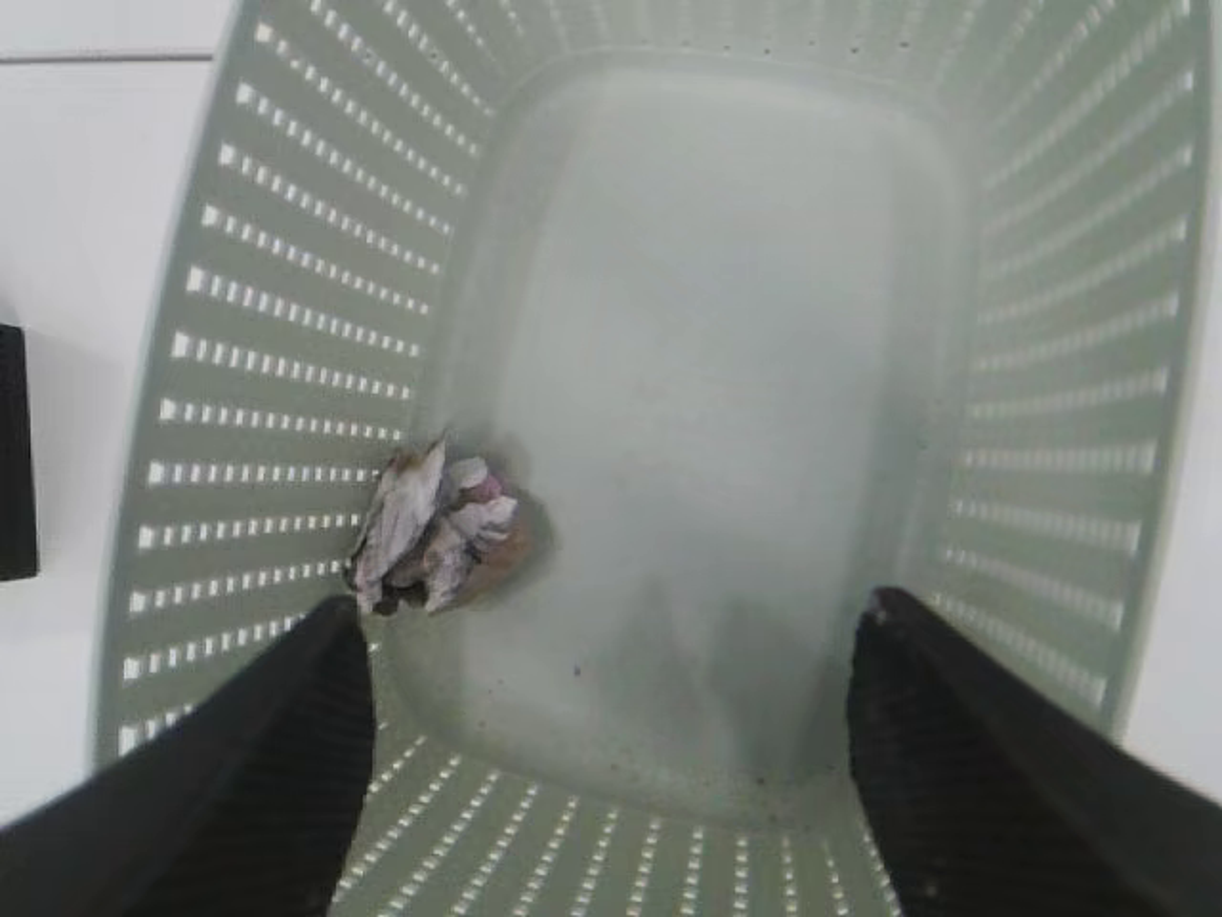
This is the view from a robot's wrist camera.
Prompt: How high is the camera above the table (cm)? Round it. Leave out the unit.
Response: 23

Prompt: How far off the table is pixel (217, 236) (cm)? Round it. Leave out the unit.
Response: 8

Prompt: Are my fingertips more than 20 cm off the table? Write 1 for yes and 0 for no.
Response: 0

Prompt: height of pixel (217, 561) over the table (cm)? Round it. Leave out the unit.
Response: 7

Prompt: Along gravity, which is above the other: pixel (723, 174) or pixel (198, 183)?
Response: pixel (198, 183)

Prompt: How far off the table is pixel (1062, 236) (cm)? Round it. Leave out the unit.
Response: 4

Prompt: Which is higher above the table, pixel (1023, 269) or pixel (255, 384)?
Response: pixel (255, 384)

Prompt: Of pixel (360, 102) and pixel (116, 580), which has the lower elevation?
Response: pixel (360, 102)

